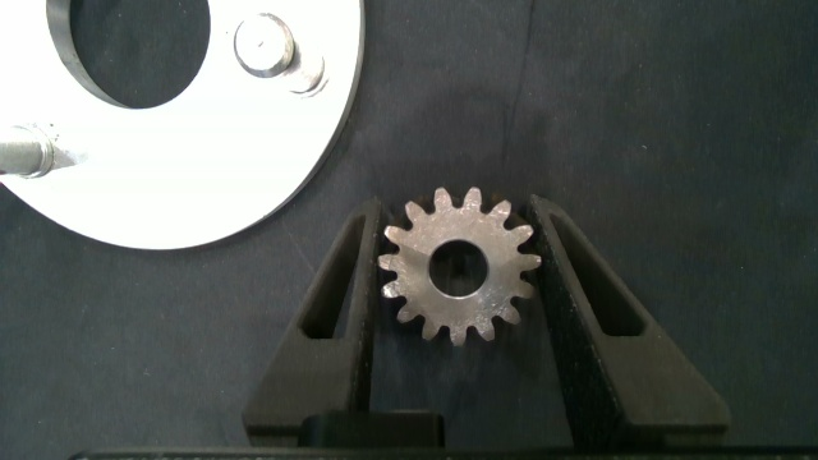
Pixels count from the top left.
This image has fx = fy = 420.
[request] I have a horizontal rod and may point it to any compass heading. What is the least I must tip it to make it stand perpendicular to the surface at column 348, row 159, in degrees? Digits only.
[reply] 90
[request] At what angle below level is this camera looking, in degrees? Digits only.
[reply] 78
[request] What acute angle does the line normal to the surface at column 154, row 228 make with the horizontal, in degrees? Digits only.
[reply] 87
